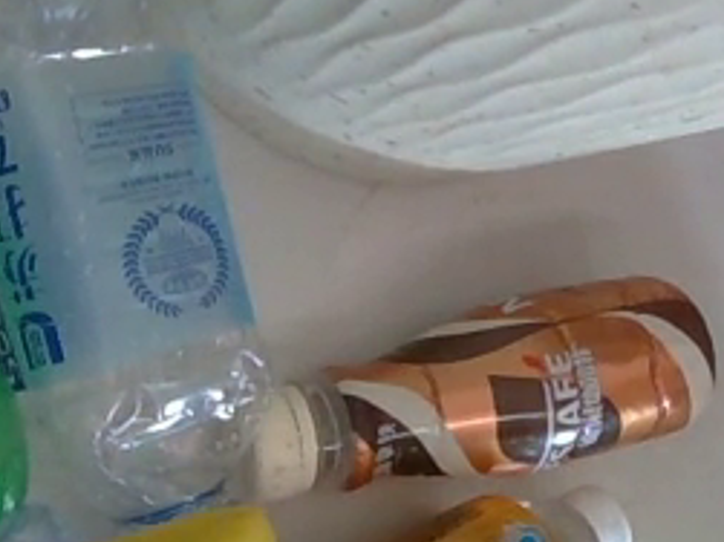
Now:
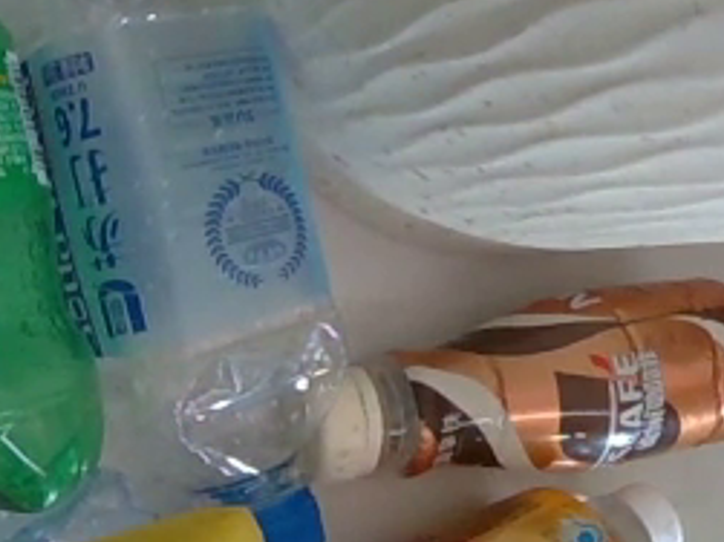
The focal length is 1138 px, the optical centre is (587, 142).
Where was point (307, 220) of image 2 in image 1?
[228, 250]
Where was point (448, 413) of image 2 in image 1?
[383, 424]
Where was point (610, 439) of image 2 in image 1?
[550, 439]
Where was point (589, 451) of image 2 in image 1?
[533, 452]
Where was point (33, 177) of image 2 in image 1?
out of view
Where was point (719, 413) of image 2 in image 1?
[660, 406]
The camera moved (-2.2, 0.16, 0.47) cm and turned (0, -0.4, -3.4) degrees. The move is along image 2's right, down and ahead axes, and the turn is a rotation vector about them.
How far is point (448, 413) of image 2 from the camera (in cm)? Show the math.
Same point in image 1: (383, 424)
Lens distortion: small
With the camera's turn undone = (383, 424) rotated by (0, 0.4, 3.4) degrees = (375, 411)
Shift in x = 375 - 448 = -73 px
Pixels from centre = 375 - 587 = -212 px
Depth = (focal length * move right - pixels from centre * move ahead) / shift = (1138 * (-2.2) - (-212) * 0.47) / (-73) = (-2503.6 - (-99.64)) / (-73) = -2403.96 / (-73) = 32.9 cm
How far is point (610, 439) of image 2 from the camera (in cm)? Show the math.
Same point in image 1: (550, 439)
Lens distortion: small
With the camera's turn undone = (550, 439) rotated by (0, 0.4, 3.4) degrees = (540, 436)
Shift in x = 540 - 610 = -70 px
Pixels from centre = 540 - 587 = -47 px
Depth = (focal length * move right - pixels from centre * move ahead) / shift = (1138 * (-2.2) - (-47) * 0.47) / (-70) = (-2503.6 - (-22.09)) / (-70) = -2481.51 / (-70) = 35.5 cm
